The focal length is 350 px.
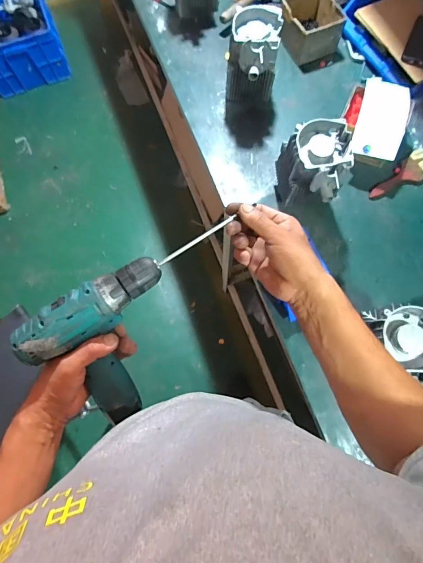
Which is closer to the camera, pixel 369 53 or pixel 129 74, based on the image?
pixel 369 53

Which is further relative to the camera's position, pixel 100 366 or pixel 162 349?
pixel 162 349

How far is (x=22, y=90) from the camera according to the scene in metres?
1.875

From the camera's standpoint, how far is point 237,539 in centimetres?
18.9

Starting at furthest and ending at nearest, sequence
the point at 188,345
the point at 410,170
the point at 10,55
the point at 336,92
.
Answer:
the point at 10,55, the point at 188,345, the point at 336,92, the point at 410,170

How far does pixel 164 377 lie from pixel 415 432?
1281 mm

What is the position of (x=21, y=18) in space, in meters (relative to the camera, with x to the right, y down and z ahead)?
(-1.054, -1.457, 1.894)

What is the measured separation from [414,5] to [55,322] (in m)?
1.259

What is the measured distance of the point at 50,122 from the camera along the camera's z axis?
191.5 centimetres

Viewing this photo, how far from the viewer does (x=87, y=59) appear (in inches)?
79.19

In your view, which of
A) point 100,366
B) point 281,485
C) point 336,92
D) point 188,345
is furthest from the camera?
point 188,345

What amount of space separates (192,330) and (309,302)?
3.854 feet

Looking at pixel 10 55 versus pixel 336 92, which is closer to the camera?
pixel 336 92

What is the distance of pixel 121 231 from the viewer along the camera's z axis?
1706 mm

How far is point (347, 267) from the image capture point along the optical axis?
2.847ft

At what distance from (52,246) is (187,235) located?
0.655m

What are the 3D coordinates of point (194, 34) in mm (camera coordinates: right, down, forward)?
(-53, -783, 1088)

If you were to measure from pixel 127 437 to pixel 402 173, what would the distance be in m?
0.937

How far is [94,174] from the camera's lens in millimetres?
1808

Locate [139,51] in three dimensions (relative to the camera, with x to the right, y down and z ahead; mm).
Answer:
(-373, -1199, 1789)

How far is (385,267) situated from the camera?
34.03 inches

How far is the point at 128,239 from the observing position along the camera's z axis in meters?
1.694

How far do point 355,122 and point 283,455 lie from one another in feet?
2.856
